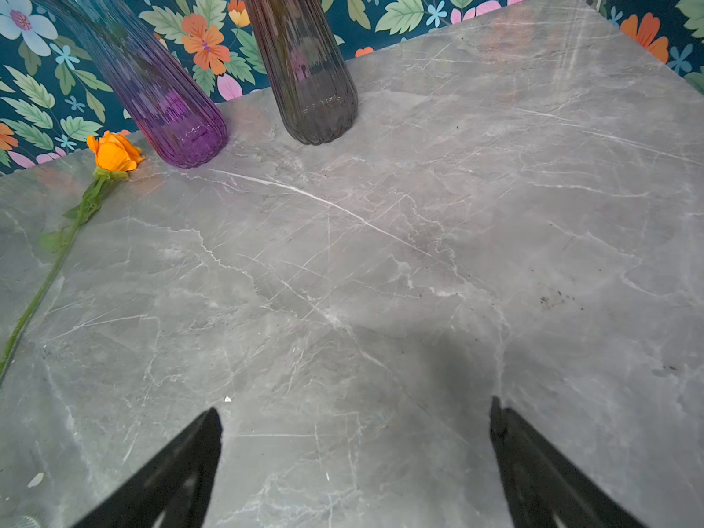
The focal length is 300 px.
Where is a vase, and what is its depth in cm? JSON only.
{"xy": [179, 119], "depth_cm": 38.7}
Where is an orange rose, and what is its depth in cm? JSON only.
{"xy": [117, 155], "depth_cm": 45.6}
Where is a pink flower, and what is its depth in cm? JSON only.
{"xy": [229, 86], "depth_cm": 54.6}
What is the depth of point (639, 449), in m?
0.163
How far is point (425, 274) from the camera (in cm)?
25.2
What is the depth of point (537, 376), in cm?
19.3
